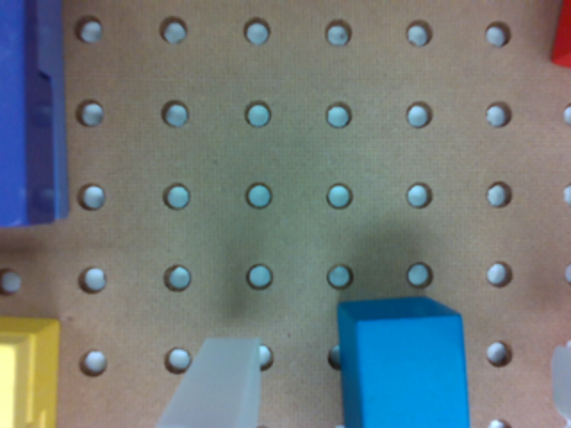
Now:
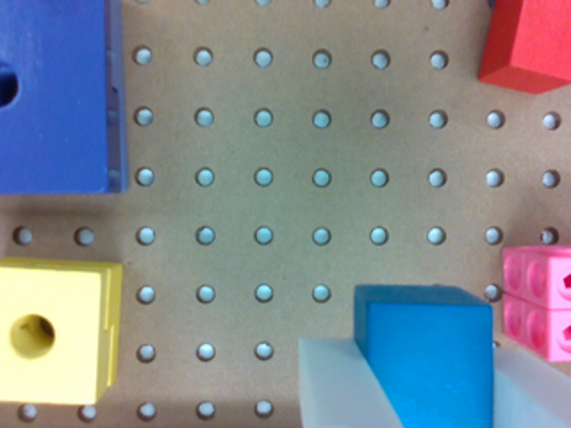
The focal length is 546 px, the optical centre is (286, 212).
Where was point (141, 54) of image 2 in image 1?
[88, 28]
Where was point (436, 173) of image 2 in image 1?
[496, 189]
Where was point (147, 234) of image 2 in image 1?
[95, 278]
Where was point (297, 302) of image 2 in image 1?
[306, 370]
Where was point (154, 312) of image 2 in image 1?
[105, 388]
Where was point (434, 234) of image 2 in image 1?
[496, 272]
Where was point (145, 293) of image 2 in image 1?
[92, 360]
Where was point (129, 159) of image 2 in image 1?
[69, 173]
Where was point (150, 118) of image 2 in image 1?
[100, 116]
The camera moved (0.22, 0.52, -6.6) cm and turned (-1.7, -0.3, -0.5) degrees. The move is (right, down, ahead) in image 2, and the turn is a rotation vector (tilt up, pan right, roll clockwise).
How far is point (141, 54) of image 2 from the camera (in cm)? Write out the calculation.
In image 1: (88, 28)
Lens distortion: small
Corrected for the turn = (88, 28) rotated by (1.7, 0.3, 0.5) degrees = (91, 8)
Shift in x = 91 − 141 = -50 px
Pixels from centre = 91 − 286 = -195 px
Depth = (focal length × move right − pixels from centre × move ahead) ÷ shift = (546 × 0.22 − (-195) × (-6.6)) ÷ (-50) = (120.12 − 1287) ÷ (-50) = -1166.88 ÷ (-50) = 23.3 cm
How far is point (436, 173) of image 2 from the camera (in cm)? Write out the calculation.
In image 1: (496, 189)
Lens distortion: small
Corrected for the turn = (496, 189) rotated by (1.7, 0.3, 0.5) degrees = (500, 175)
Shift in x = 500 − 436 = 64 px
Pixels from centre = 500 − 286 = 214 px
Depth = (focal length × move right − pixels from centre × move ahead) ÷ shift = (546 × 0.22 − 214 × (-6.6)) ÷ 64 = (120.12 − (-1412.4)) ÷ 64 = 1532.52 ÷ 64 = 23.9 cm
